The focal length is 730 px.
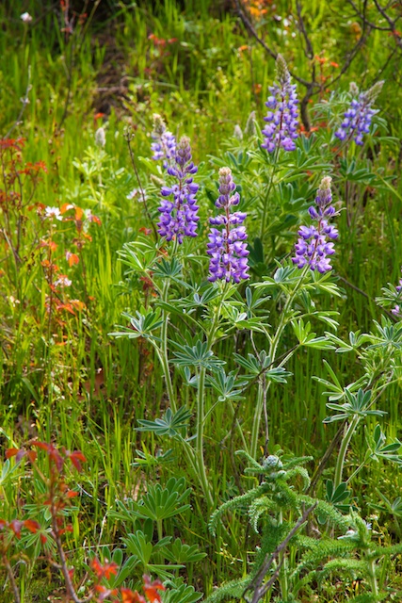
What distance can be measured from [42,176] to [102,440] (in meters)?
1.97

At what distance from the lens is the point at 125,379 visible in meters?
2.87

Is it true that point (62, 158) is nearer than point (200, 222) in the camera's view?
No

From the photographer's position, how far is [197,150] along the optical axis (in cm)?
410

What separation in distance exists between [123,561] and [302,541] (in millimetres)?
725

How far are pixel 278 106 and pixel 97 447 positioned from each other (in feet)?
4.57

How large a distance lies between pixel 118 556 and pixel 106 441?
1.74ft

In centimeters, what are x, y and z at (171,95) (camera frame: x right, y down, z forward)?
(-20, -138, 489)

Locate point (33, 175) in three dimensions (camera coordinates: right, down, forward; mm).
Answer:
(-858, -643, 3725)

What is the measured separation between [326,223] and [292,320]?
0.32m

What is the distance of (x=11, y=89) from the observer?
199 inches

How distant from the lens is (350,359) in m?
2.80

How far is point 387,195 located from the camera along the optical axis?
354cm

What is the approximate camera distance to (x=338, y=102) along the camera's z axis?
3104mm

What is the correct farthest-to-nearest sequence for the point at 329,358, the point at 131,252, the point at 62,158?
the point at 62,158 > the point at 329,358 > the point at 131,252

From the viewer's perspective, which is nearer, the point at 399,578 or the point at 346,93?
the point at 399,578

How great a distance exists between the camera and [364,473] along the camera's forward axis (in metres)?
2.44

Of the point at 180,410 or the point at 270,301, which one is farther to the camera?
the point at 270,301

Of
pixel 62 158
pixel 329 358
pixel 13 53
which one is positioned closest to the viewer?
pixel 329 358

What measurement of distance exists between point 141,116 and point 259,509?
139 inches

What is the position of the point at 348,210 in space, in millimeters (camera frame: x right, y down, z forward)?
(705, -433, 3471)

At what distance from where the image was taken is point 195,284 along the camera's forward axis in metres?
2.34

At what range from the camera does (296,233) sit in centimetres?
291
